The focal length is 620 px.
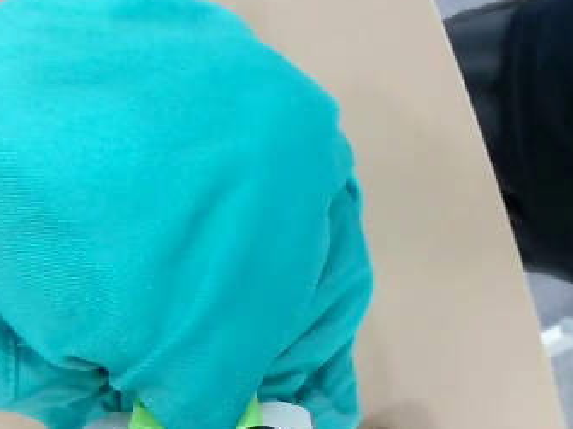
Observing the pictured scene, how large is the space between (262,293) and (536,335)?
410 mm

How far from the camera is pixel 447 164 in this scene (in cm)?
44.0

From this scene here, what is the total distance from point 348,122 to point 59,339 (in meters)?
0.335

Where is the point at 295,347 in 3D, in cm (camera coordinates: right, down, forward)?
(0.2, 3.0, 13.9)

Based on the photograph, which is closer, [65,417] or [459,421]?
[65,417]

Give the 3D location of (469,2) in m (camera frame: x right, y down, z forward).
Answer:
(0.420, -0.493, 1.338)

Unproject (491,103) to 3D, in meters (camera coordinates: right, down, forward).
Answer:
(0.192, -0.105, 0.556)

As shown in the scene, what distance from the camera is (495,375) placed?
0.461 metres

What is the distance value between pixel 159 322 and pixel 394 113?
1.134 ft

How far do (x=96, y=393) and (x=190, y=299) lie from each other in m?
0.036

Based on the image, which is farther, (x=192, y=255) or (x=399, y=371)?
(x=399, y=371)

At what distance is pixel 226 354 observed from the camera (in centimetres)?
11.5

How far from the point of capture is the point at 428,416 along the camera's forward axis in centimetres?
45.2

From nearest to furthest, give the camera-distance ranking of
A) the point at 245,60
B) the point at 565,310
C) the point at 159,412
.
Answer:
the point at 159,412, the point at 245,60, the point at 565,310

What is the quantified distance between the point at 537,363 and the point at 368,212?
19.6cm

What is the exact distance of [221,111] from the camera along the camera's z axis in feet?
0.405

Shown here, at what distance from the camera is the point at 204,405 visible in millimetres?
112

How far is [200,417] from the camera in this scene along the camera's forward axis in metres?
0.111

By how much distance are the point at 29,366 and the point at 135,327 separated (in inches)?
1.30

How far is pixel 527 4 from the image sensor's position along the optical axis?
20.94 inches

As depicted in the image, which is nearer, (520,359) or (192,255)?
(192,255)

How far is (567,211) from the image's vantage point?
497mm

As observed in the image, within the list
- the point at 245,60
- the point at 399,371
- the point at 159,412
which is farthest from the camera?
the point at 399,371
